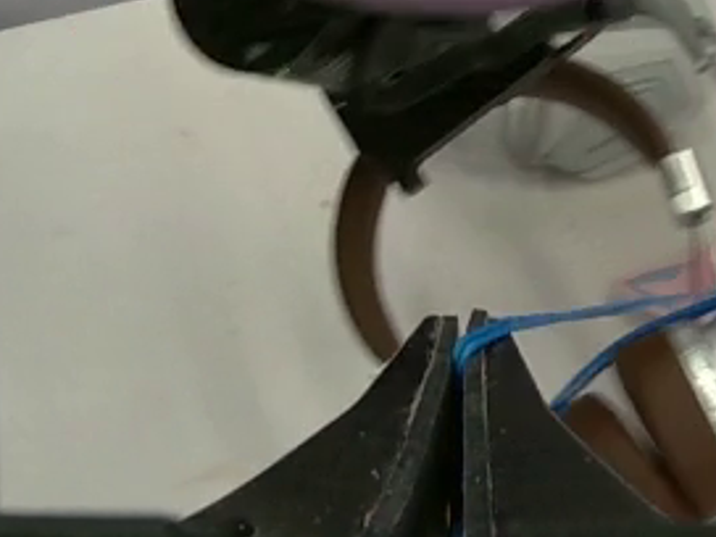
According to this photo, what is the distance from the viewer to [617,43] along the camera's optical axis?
58.2 centimetres

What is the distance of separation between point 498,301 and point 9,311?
28.5 cm

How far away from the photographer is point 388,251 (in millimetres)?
629

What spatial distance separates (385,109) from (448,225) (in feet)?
1.008

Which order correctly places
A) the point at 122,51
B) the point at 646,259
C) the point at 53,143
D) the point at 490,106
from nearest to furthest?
the point at 490,106 → the point at 646,259 → the point at 53,143 → the point at 122,51

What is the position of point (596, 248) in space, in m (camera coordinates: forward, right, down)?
(0.611, 0.144, -0.012)

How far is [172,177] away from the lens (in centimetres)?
68.6

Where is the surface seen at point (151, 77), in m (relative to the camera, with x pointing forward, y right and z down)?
(0.748, -0.143, -0.135)

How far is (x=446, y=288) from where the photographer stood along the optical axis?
607 mm

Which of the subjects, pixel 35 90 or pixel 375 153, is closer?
pixel 375 153

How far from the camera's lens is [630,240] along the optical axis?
61.2 cm

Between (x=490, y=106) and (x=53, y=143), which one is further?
(x=53, y=143)

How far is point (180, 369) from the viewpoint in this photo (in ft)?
1.954

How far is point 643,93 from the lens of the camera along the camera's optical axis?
0.586 m

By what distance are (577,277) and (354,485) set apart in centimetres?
52.9

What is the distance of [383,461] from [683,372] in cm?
31.8

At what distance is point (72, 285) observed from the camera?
0.642 meters

